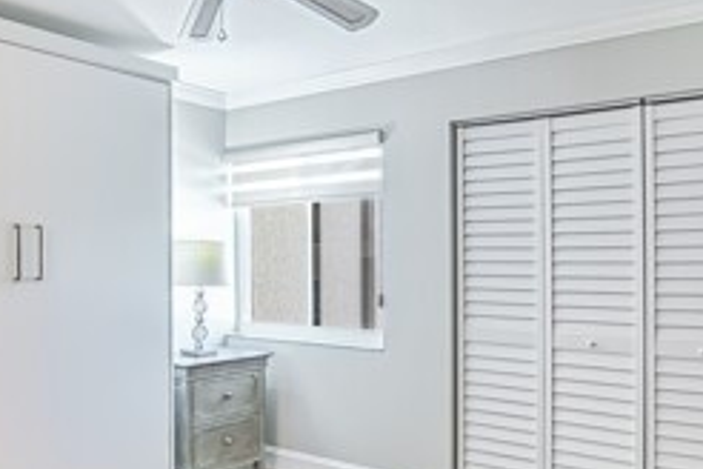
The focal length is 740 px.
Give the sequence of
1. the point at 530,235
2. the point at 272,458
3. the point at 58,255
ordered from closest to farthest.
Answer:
the point at 58,255 < the point at 530,235 < the point at 272,458

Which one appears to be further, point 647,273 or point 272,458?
point 272,458

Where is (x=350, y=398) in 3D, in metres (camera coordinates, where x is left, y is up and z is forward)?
(0.02, -0.94, 4.21)

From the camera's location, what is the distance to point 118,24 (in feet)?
11.0

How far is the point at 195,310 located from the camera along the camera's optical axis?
14.9ft

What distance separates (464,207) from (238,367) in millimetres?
1547

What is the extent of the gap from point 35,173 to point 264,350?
1.95 m

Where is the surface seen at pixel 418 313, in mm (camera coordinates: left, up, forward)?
(-343, -423, 3985)

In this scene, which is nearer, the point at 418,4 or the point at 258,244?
the point at 418,4

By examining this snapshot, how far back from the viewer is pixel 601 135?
139 inches

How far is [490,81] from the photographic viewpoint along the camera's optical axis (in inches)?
149

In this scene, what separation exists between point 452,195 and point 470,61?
680 millimetres

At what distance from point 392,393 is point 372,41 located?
186 centimetres

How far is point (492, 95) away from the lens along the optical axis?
3.78 meters

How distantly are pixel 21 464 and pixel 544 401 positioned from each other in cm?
241

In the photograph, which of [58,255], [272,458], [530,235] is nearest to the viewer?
[58,255]

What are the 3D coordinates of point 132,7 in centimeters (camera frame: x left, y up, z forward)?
(94, 97, 313)

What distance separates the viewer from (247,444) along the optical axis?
13.9ft

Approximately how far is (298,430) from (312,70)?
211 cm

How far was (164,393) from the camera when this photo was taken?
365 cm

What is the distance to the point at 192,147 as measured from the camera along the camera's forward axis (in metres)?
4.56

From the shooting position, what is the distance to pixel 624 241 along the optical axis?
3475mm

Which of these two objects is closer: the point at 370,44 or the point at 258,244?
the point at 370,44
